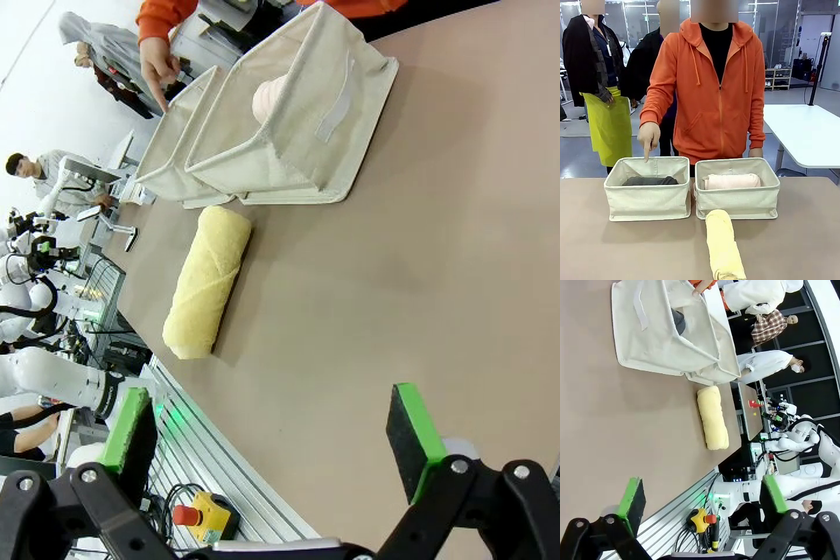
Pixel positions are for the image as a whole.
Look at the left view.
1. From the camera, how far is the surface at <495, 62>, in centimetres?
35.6 centimetres.
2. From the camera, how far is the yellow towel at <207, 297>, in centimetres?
58.7 centimetres.
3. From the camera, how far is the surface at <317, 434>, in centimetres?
39.0 centimetres.
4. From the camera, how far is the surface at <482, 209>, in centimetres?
32.7 centimetres.
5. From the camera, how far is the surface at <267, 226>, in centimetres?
60.6 centimetres.
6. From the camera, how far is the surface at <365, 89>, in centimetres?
46.9 centimetres.
